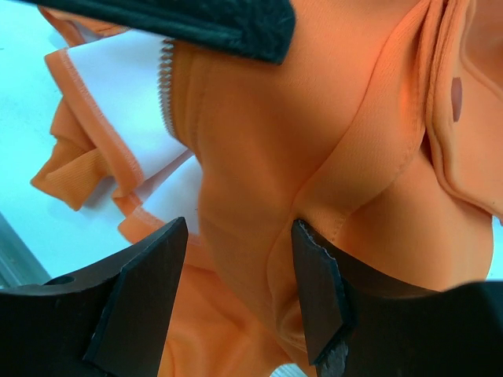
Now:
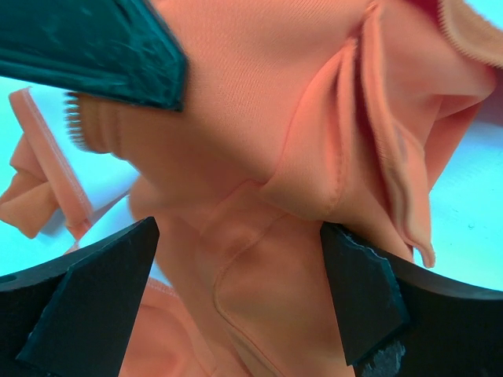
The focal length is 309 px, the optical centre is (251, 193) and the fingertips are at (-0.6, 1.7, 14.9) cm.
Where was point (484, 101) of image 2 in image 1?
out of view
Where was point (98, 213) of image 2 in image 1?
[149, 182]
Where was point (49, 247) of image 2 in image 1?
[92, 220]
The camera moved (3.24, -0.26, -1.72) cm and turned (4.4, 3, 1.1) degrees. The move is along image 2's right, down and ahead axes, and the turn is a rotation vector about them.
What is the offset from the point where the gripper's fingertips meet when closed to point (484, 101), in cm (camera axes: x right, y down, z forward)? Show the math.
Match in image 1: out of view, so can't triangulate
Depth ≈ 26.2 cm
Right of the camera ≈ 20.0 cm
Down from the camera ≈ -7.9 cm
Offset = (right, down, depth) - fingertips = (20.0, -7.9, 26.2) - (-0.6, 1.7, 14.9) = (20.6, -9.6, 11.3) cm
Between the fingers? no
